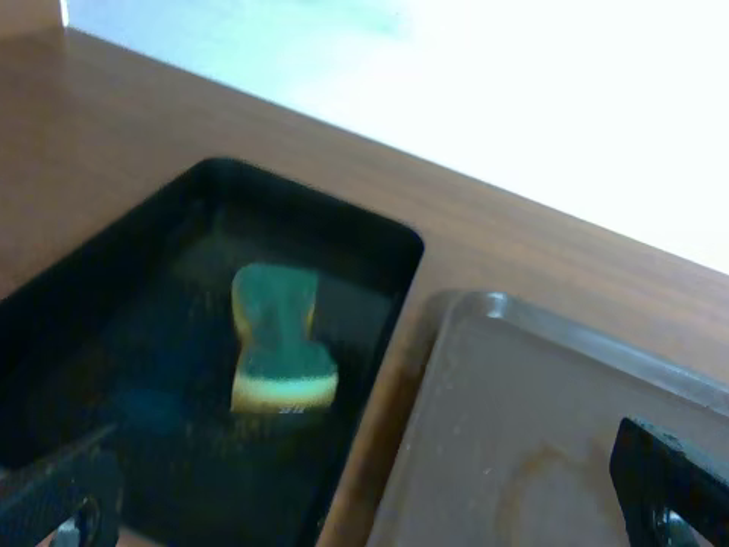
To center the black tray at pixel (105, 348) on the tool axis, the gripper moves 15.5 centimeters left and 9.0 centimeters down.
